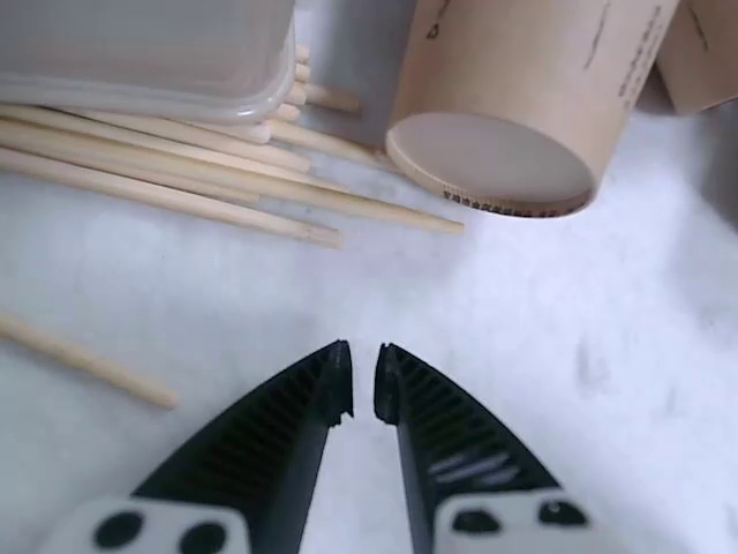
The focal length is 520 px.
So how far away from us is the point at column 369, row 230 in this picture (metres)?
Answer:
0.154 metres
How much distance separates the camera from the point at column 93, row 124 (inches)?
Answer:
5.2 inches
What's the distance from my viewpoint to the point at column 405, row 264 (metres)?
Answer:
0.155 metres
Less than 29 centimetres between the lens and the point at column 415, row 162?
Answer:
yes
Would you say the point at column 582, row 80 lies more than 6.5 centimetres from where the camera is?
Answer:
yes
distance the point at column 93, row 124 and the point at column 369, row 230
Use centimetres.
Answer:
7.6 centimetres
